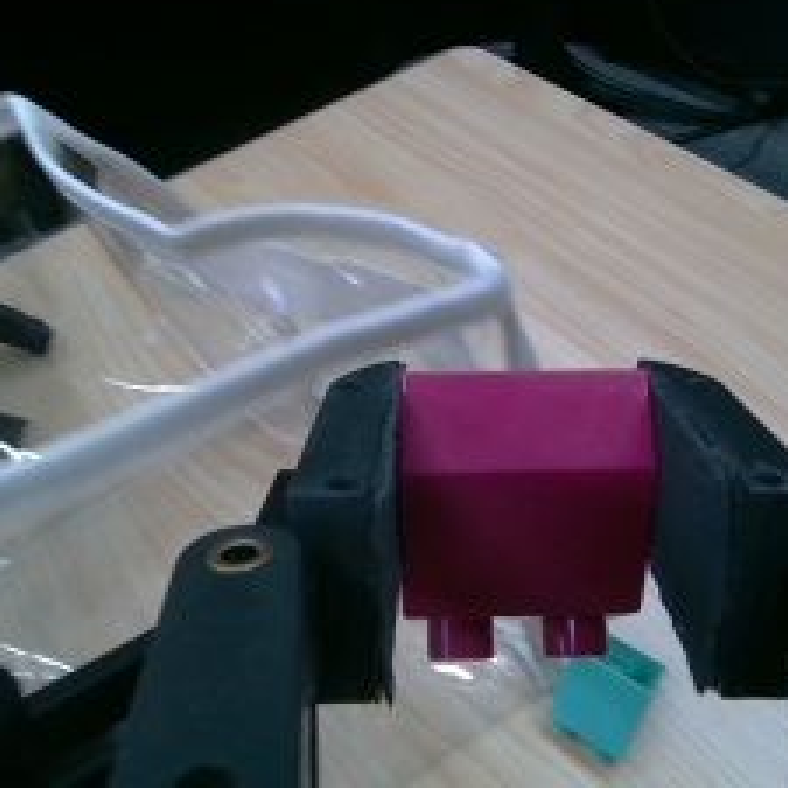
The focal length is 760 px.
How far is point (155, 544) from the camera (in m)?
0.356
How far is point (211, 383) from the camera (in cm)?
14.5
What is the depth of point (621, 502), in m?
0.086
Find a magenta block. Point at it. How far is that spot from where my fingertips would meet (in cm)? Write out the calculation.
Where the fingertips would meet: at (514, 412), depth ≈ 11.2 cm
Magenta block: at (520, 488), depth ≈ 8.5 cm
Forward = object depth - fingertip depth = 8.5 - 11.2 = -2.7 cm
Right of the fingertips ≈ -0.1 cm
Down from the fingertips ≈ 0.7 cm
Total distance = √(forward² + right² + down²) = √((-2.7)² + (-0.1)² + 0.7²) = 2.8 cm
